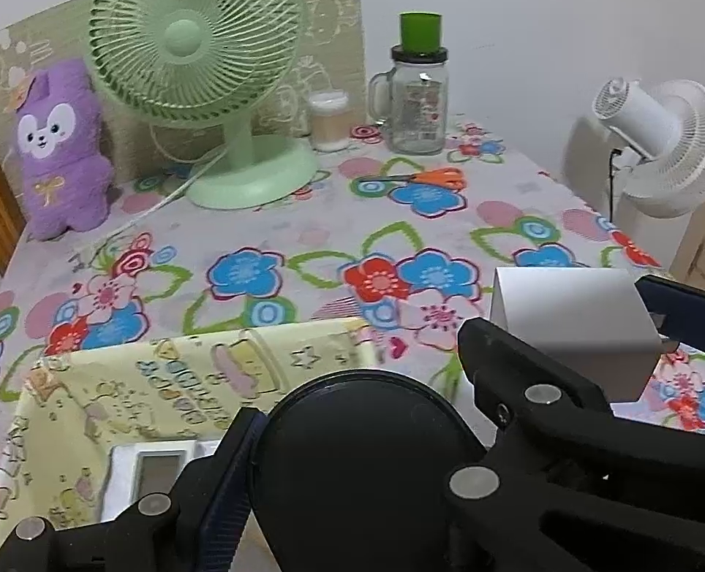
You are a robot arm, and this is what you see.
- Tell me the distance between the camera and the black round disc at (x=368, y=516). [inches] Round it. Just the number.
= 4
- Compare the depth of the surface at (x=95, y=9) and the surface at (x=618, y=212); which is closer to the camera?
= surface at (x=95, y=9)
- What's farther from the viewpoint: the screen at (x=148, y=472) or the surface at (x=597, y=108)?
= surface at (x=597, y=108)
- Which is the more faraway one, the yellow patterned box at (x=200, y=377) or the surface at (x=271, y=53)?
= surface at (x=271, y=53)
